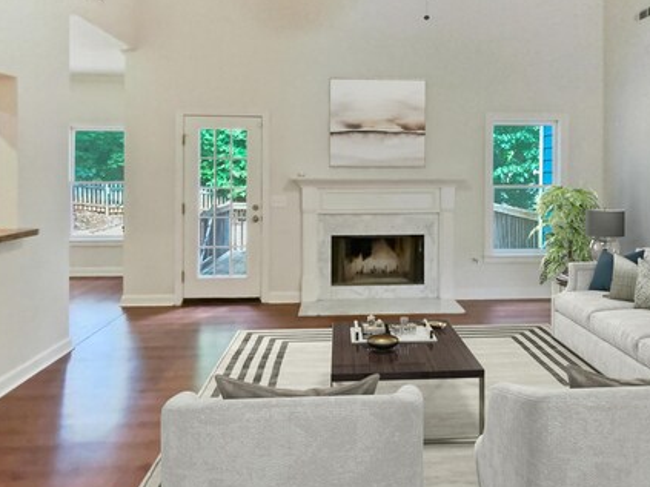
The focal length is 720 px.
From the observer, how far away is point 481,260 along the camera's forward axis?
8060mm

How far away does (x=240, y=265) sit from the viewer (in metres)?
8.12

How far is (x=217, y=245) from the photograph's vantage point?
8.09m

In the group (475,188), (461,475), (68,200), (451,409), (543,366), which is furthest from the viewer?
(475,188)

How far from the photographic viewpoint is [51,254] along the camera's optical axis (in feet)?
18.2

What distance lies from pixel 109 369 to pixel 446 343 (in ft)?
8.19

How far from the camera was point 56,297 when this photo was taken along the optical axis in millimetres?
5631

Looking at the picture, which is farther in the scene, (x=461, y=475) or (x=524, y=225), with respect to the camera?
(x=524, y=225)

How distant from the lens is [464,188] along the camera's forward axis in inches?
315

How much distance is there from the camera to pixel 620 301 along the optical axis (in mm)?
5233

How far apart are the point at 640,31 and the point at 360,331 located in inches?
182

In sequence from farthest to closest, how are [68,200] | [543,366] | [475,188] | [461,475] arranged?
[475,188] → [68,200] → [543,366] → [461,475]

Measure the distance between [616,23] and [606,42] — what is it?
0.33 metres

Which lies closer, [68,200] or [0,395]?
[0,395]

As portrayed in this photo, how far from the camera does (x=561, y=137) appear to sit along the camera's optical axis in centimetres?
798

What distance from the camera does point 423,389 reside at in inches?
176

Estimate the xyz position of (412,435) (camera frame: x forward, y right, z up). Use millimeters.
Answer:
(1762, 218, -479)

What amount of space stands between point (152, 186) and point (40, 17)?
9.42 ft

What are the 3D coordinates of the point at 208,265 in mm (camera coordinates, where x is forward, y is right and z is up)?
(8109, -1287, -246)

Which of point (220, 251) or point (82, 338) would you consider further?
point (220, 251)

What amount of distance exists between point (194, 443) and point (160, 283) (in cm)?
649

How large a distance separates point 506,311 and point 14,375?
4.60 m

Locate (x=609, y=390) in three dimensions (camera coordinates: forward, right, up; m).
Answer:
(1.74, 0.71, -0.37)
